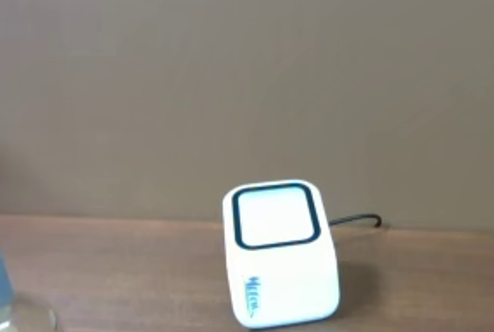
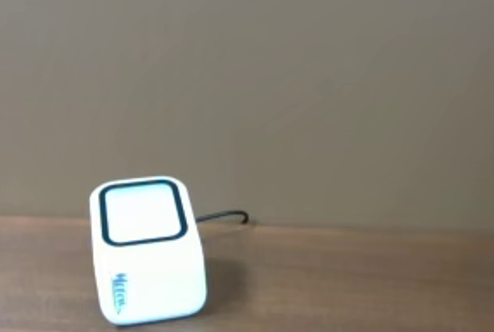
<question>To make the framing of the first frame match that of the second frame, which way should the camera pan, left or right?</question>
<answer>Right</answer>
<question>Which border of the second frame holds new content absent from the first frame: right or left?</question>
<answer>Right</answer>
